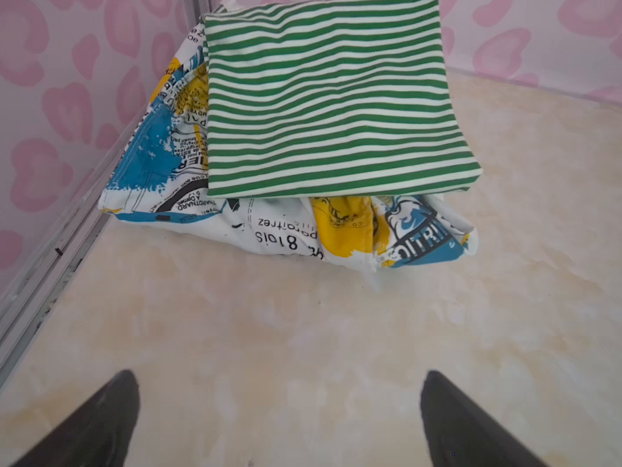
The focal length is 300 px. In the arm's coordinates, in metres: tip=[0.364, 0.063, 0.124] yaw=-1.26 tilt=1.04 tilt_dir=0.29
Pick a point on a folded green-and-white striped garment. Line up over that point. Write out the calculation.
Folded green-and-white striped garment: pixel (331, 101)
Spot straight below the gripper: (268, 408)
Error right in the image ≈ 0.047 m
Error up in the image ≈ 0.195 m
Image right, in the arm's axes = (cos(yaw), sin(yaw)) = (cos(-1.26), sin(-1.26)) = (0.306, -0.952)
Image up, in the arm's axes = (-sin(yaw), cos(yaw)) = (0.952, 0.306)
Move = error right × image right + error up × image up = 0.047 × (0.306, -0.952) + 0.195 × (0.952, 0.306) = (0.200, 0.015) m
Goal = tip + move = (0.364, 0.063) + (0.200, 0.015) = (0.564, 0.078) m
Length of the move = √(0.200² + 0.015²) = 0.201 m
Lined up to begin with (within 0.02 m)? 0.201 ≥ 0.02, so no
